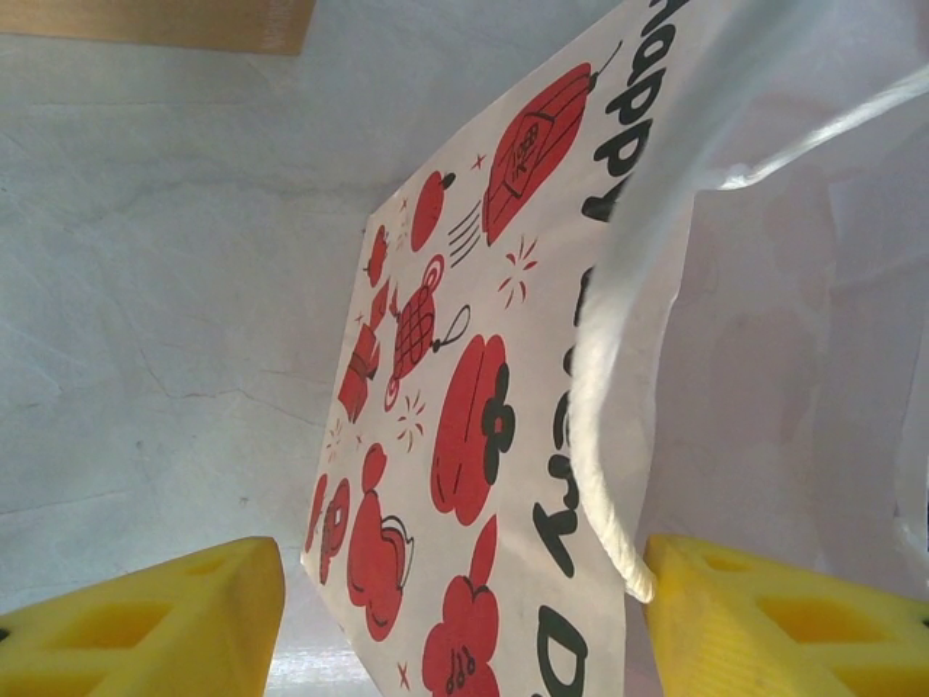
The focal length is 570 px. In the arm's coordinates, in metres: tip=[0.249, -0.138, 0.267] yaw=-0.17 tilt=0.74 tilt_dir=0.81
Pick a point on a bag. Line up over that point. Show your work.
Bag: at (459, 565)
Where the gripper would land: (253, 472)
Offset right in the picture ≈ 0.026 m
Offset up in the picture ≈ -0.013 m
Picture right, in the arm's axes = (cos(yaw), sin(yaw)) = (cos(-0.17), sin(-0.17)) = (0.986, -0.169)
Picture up, in the arm's axes = (-sin(yaw), cos(yaw)) = (0.169, 0.986)
Move = offset right × picture right + offset up × picture up = 0.026 × (0.986, -0.169) + (-0.013) × (0.169, 0.986) = (0.023, -0.017) m
Goal = tip + move = (0.249, -0.138) + (0.023, -0.017) = (0.272, -0.155) m
Length of the move = √(0.023² + (-0.017)²) = 0.029 m
Lined up before the move (within 0.02 m)? 0.029 ≥ 0.02, so no
